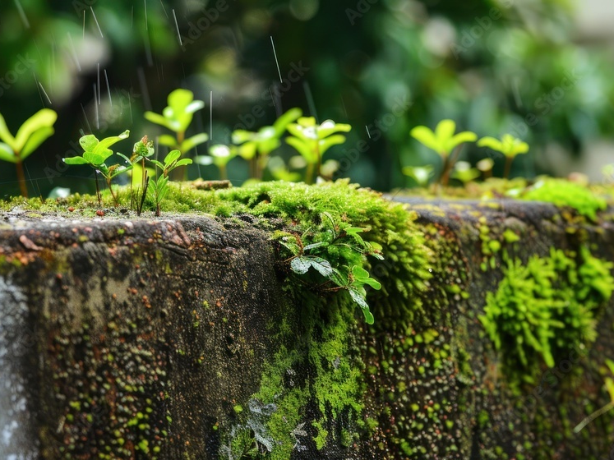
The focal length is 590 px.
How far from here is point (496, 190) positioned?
9.27ft

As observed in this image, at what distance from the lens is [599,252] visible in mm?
2431

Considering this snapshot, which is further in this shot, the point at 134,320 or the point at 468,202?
the point at 468,202

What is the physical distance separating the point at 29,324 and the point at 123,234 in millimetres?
264

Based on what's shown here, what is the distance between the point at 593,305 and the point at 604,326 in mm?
180

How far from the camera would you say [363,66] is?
13.6 ft

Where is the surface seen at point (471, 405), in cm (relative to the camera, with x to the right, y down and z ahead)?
(54, 58, 194)

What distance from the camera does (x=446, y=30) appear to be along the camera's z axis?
15.2 feet

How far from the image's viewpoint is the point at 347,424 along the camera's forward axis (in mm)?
1612

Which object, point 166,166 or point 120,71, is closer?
point 166,166

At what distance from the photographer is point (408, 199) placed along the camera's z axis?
2.45m

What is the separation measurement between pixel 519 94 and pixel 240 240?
3831mm

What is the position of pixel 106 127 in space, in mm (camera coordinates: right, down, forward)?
(-1269, -647, 3747)

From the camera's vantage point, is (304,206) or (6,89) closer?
(304,206)

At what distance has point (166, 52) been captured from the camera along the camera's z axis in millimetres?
3971

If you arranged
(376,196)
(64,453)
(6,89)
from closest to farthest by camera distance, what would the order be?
1. (64,453)
2. (376,196)
3. (6,89)

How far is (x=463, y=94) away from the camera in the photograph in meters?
4.41

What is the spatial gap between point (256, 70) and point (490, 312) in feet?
9.62

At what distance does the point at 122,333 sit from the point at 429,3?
13.3ft

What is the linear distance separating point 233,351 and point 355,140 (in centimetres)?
281

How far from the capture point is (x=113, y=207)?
1.57 metres

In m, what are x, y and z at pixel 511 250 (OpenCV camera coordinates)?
(0.74, 0.08, 2.15)

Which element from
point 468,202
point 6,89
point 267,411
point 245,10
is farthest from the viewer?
point 245,10
